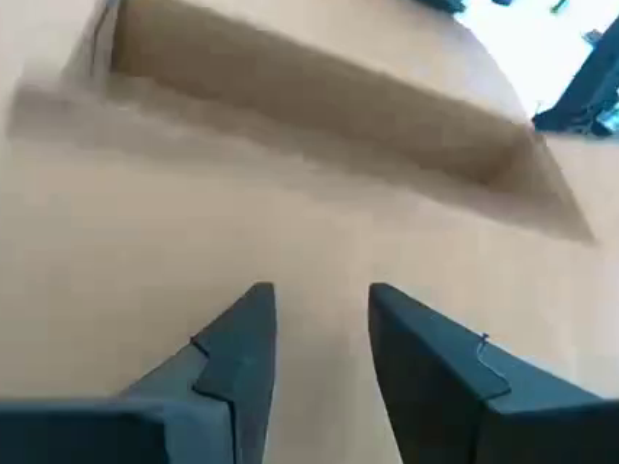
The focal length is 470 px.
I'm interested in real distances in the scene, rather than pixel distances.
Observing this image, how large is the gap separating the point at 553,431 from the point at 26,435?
0.047 meters

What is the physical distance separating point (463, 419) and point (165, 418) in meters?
0.044

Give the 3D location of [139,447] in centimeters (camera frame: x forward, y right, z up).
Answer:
(3.4, -1.3, -1.6)

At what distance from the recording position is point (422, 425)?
0.255ft

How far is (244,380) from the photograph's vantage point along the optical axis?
0.064 m

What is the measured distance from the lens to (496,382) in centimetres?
6.4

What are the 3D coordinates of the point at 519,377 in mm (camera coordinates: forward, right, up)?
(66, 29, -20)

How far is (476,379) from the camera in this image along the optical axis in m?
0.065

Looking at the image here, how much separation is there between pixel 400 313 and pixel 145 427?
6.1cm

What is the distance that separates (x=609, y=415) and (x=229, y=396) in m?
0.040

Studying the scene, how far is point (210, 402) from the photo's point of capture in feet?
0.186

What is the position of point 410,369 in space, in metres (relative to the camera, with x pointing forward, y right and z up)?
(0.081, 0.017, -0.023)

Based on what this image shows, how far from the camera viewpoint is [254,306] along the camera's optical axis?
0.294 feet

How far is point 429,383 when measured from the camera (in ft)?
0.244

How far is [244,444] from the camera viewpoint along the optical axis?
6.6 centimetres

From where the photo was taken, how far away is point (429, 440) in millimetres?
75
